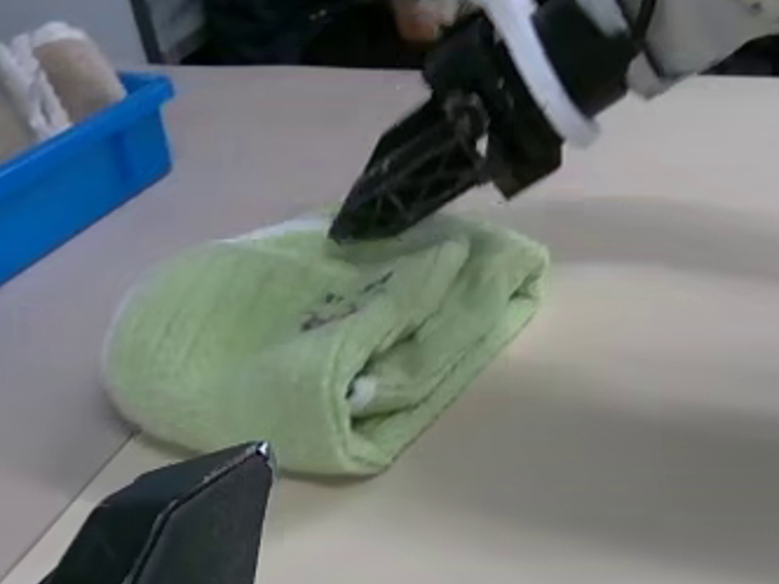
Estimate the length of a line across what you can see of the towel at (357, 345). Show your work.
Actual span ~ 16.1 cm
Opposite edges: (110, 332), (502, 353)
Span in pixels = sqrt((502 - 110)**2 + (353 - 332)**2) = 393 px
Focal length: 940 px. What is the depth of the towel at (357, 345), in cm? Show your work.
Distance from the camera = focal length * actual span / span in pixels = 940 * 16.1 / 393 = 38.5 cm
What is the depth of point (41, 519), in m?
0.354
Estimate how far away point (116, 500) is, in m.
0.079
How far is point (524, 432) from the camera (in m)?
0.355
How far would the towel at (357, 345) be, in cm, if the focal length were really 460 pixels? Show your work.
Distance from the camera = focal length * actual span / span in pixels = 460 * 16.1 / 393 = 18.8 cm
